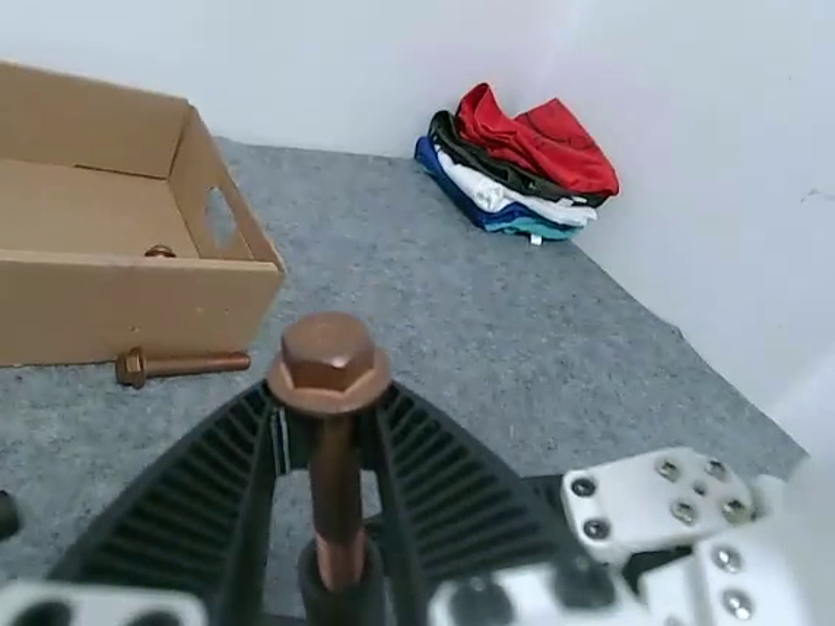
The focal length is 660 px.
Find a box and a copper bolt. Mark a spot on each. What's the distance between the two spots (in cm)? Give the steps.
Box: at (44, 180), depth: about 43.4 cm
Copper bolt: at (132, 366), depth: about 32.9 cm
Difference across the image: about 14.3 cm
Depth difference = 43.4 - 32.9 = 10.5 cm
Distance = sqrt(difference across the image^2 + depth difference^2) = sqrt(14.3^2 + 10.5^2) = 17.7 cm
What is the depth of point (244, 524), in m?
0.092
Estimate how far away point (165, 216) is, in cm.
46.2
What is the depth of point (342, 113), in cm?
66.3
